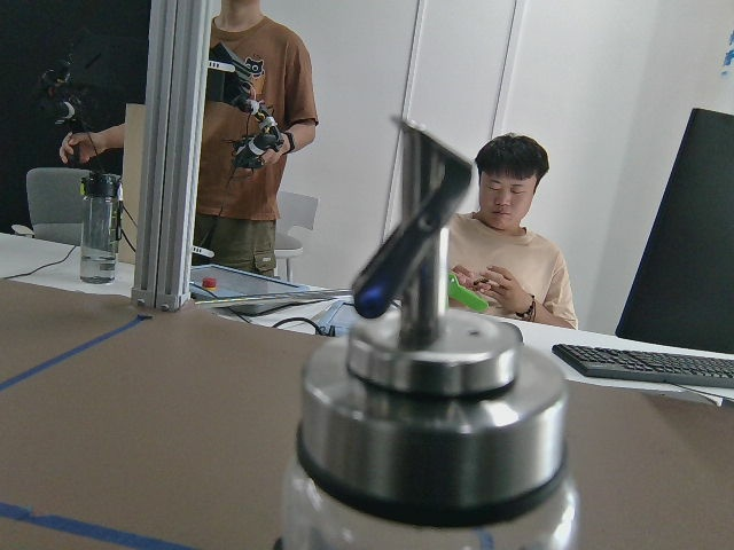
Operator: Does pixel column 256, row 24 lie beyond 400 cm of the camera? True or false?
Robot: false
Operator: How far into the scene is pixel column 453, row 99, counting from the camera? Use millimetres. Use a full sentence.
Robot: Along the camera's viewing axis, pixel column 453, row 99 is 2440 mm out.
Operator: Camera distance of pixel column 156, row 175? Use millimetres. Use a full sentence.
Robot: The depth of pixel column 156, row 175 is 644 mm.
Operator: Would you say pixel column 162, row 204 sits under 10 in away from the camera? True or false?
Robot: false
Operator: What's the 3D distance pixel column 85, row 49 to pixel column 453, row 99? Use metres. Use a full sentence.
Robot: Pixel column 85, row 49 and pixel column 453, row 99 sit about 1.599 m from each other.
